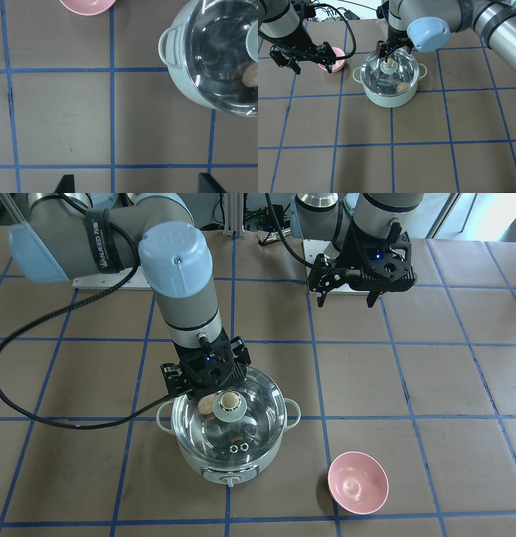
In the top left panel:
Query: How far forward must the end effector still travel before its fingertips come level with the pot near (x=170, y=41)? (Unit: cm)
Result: 23
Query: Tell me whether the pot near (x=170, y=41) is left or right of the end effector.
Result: right
